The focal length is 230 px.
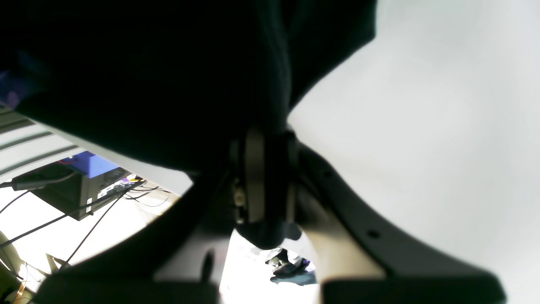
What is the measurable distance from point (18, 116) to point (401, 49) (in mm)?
350

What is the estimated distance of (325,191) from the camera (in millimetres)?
73

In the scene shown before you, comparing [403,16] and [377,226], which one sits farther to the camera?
[403,16]

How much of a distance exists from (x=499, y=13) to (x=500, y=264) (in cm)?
14.1

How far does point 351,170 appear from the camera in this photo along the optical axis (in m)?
0.14

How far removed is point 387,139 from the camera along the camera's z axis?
12.7 cm

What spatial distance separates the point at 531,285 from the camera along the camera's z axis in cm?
13.9

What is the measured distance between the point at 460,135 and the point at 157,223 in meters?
0.14

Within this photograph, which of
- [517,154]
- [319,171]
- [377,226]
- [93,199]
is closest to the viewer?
[377,226]

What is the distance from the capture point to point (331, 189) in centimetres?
7.4

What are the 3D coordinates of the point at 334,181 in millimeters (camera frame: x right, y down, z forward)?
(21, 10, 79)

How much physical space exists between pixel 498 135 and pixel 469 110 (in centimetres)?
2.0

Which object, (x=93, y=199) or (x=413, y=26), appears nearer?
(x=413, y=26)

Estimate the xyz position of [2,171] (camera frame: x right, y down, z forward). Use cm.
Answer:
(-28.3, 2.0, 23.7)

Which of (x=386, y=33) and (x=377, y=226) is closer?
(x=377, y=226)

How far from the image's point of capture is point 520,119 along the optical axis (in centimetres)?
11.0

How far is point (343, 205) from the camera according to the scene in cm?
6.8

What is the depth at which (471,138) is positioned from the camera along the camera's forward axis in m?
0.12

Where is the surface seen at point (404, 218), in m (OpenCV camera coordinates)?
(0.082, 0.041, 0.142)

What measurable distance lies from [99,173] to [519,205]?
0.46 meters

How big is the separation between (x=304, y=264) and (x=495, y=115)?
2.546ft

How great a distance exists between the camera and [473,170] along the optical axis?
12.3cm

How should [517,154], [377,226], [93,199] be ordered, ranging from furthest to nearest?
[93,199], [517,154], [377,226]
